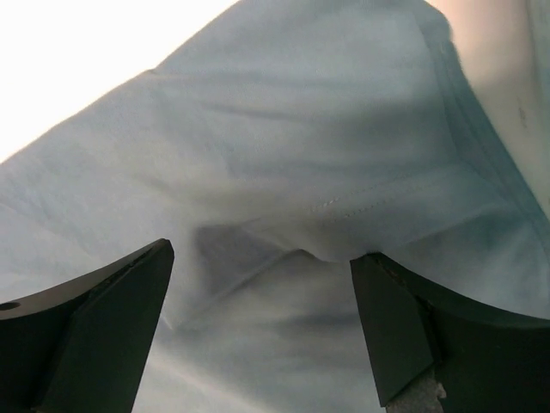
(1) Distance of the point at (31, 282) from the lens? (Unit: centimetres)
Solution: 19.8 cm
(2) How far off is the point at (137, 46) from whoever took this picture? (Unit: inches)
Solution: 6.2 in
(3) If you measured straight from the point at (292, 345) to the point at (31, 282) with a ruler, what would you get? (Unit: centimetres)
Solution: 15.9 cm
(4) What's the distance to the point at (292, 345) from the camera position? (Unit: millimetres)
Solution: 175 mm
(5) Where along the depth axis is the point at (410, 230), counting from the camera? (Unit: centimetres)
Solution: 14.4 cm
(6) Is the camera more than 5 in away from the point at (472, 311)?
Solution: no
